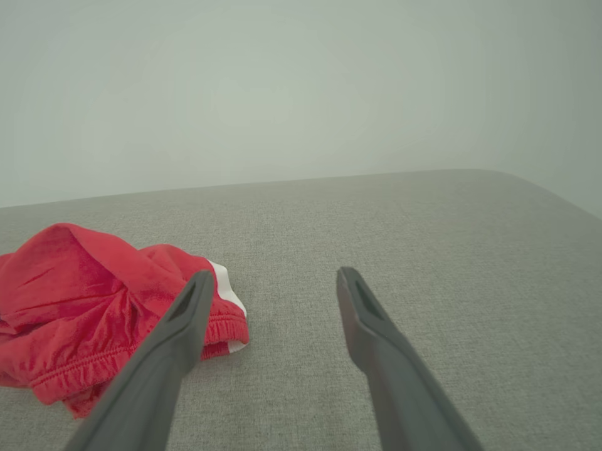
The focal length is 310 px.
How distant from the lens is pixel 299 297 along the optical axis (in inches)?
9.83

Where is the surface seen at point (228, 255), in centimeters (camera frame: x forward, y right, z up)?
(30.0, -7.2, -2.9)

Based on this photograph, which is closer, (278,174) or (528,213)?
(528,213)

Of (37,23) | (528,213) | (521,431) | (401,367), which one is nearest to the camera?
(401,367)

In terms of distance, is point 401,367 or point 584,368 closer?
point 401,367

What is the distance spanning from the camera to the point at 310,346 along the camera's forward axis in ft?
0.698

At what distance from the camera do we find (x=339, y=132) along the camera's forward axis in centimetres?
62.8

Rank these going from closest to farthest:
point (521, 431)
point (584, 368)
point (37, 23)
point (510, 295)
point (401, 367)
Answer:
point (401, 367) → point (521, 431) → point (584, 368) → point (510, 295) → point (37, 23)

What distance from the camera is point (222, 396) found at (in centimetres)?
18.0

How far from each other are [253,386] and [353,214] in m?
0.236

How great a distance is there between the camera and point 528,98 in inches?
23.17

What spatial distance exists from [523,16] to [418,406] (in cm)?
68.8

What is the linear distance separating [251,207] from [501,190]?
0.333 metres

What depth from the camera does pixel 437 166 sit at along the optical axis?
0.656 m

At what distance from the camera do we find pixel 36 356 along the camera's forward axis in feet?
0.470

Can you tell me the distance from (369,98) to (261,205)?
336 mm

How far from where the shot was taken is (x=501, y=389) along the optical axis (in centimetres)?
19.0

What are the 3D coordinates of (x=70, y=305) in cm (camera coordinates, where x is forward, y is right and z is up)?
(17.3, -14.1, -4.9)

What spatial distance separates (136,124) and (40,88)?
190 mm

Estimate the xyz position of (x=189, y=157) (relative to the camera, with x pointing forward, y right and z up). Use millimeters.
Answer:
(638, -232, 143)

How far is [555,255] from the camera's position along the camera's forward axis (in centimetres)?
30.2

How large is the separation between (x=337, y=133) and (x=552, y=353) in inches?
19.84

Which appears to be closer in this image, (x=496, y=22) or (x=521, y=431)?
(x=521, y=431)
